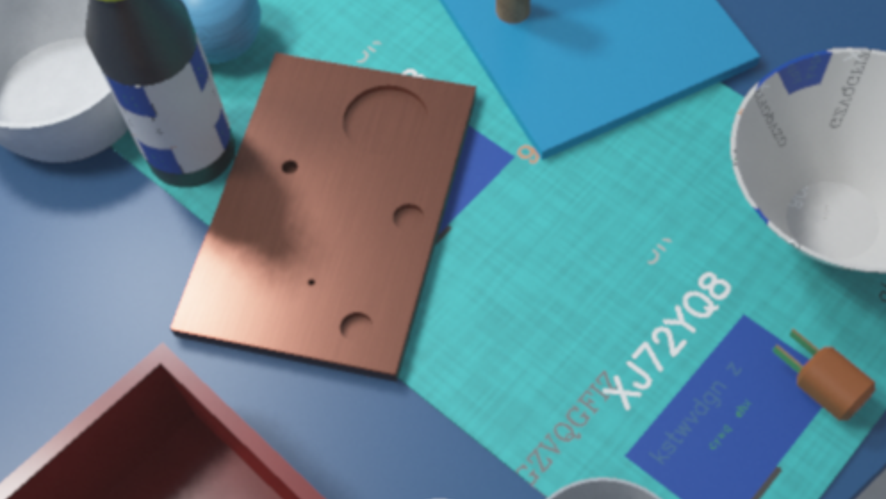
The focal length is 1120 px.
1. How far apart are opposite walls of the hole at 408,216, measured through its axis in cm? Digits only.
1.7
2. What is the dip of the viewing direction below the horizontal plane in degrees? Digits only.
60
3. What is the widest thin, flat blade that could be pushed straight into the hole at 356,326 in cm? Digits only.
1.7
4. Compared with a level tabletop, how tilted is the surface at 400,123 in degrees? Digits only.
0
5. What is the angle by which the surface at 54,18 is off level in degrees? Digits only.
75
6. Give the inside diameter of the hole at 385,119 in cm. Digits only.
4.9
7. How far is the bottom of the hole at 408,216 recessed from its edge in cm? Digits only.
0.5
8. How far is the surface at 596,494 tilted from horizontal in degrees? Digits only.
86
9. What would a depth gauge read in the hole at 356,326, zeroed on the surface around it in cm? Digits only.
0.5
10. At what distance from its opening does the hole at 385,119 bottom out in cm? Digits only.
0.5
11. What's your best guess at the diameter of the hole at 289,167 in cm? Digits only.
1.0
